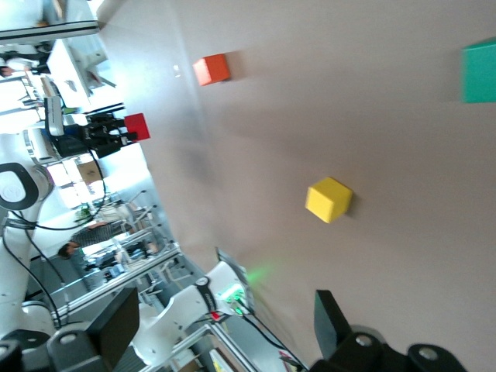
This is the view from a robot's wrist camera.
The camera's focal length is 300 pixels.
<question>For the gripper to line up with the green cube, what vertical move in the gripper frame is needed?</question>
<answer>Looks like 158 mm up.</answer>
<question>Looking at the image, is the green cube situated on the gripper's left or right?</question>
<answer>Should be right.</answer>
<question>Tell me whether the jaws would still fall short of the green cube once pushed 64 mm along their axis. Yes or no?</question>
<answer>Yes.</answer>
